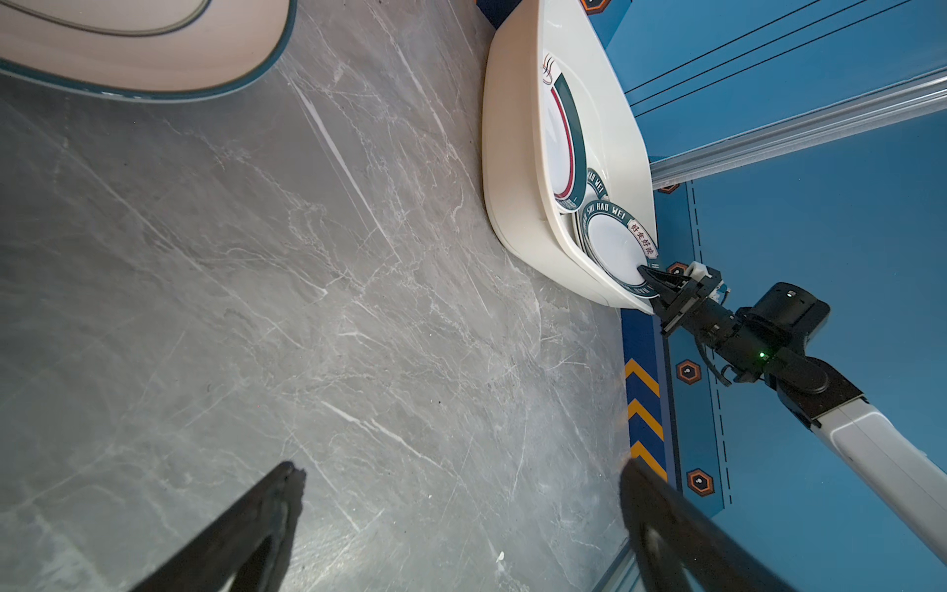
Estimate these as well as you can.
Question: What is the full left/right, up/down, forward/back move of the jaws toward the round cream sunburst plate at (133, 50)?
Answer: left by 15.7 centimeters / up by 11.3 centimeters / forward by 13.3 centimeters

